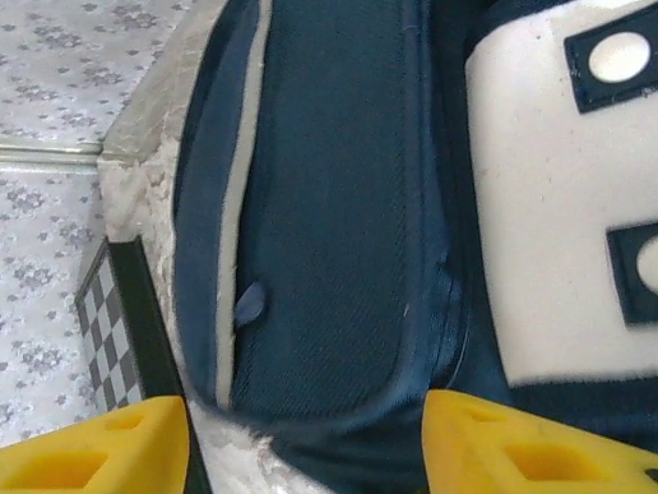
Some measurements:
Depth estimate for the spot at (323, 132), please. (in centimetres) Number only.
20.2
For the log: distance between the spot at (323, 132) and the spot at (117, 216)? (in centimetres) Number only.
55.3
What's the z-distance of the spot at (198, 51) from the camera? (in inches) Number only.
18.9
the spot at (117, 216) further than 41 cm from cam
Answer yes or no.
yes
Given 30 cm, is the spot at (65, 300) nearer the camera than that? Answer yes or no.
no
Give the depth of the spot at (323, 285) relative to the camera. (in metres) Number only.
0.177
